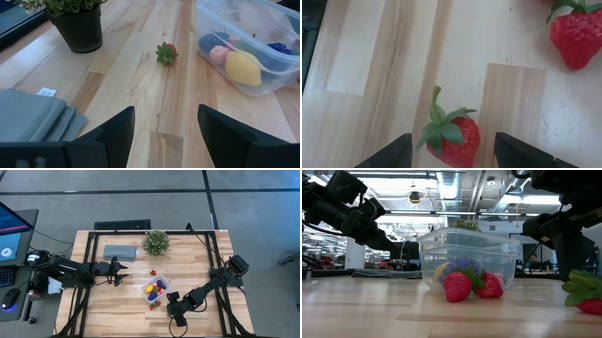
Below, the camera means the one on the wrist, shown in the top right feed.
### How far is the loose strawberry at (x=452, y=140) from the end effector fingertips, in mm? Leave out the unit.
5

